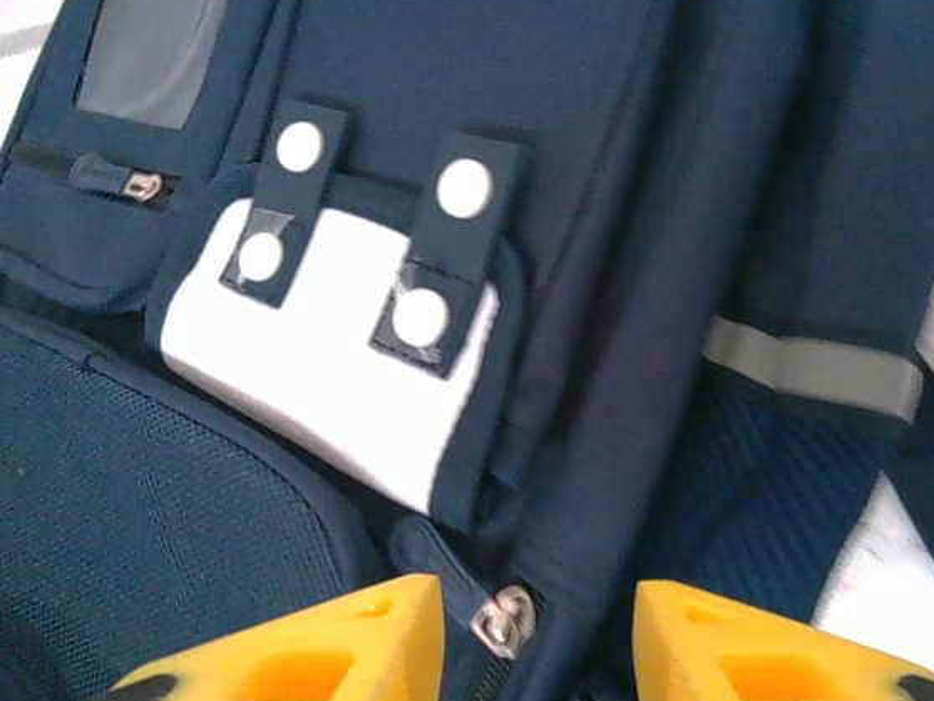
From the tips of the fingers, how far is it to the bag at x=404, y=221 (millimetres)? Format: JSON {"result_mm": 109}
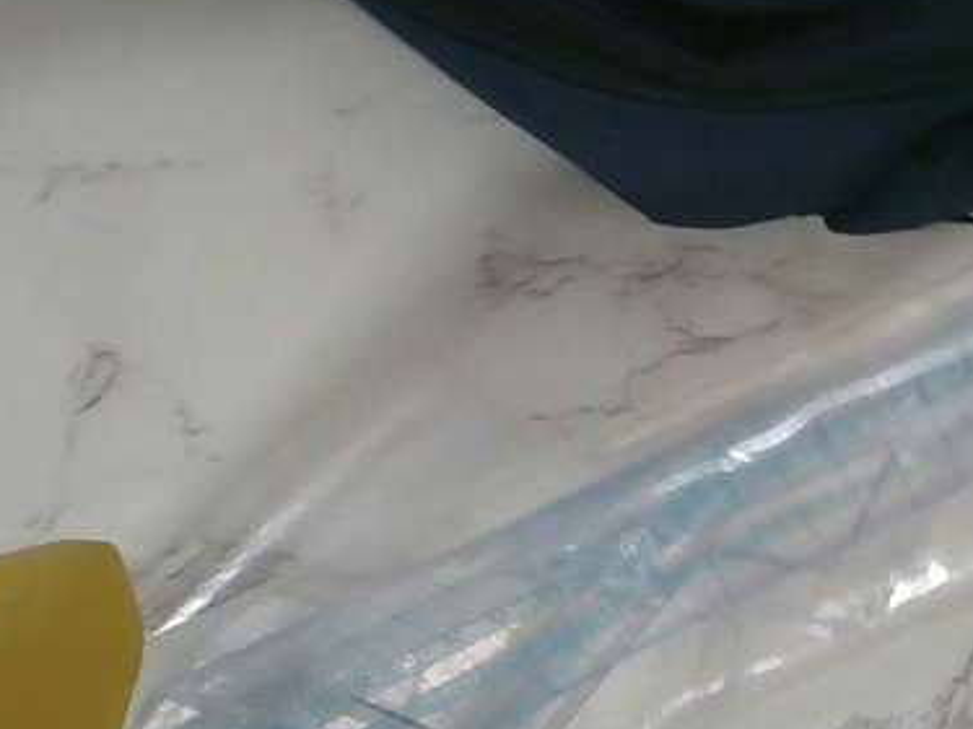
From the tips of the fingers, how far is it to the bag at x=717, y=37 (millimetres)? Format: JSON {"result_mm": 136}
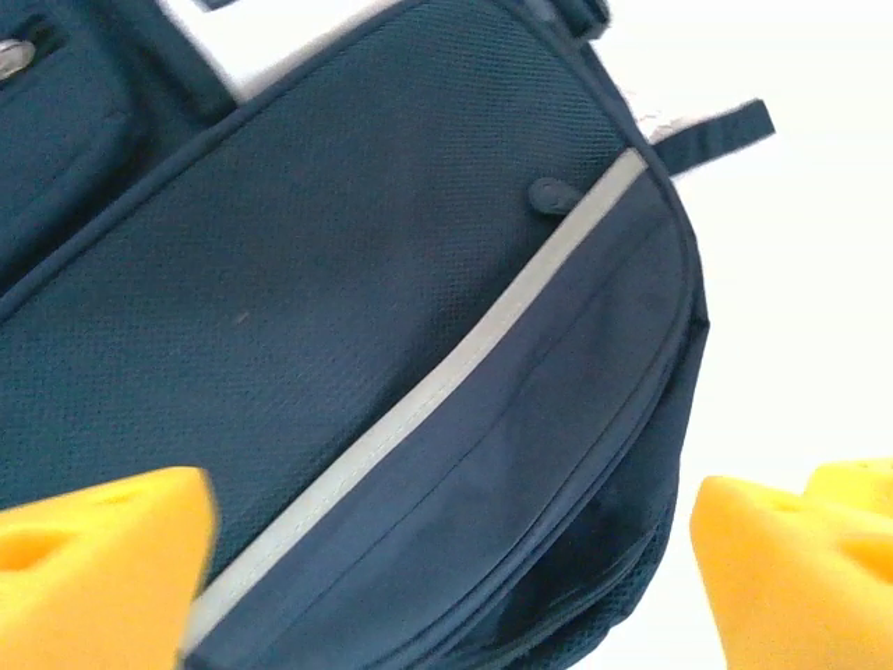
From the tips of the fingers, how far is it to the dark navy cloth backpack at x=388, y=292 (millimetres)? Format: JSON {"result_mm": 98}
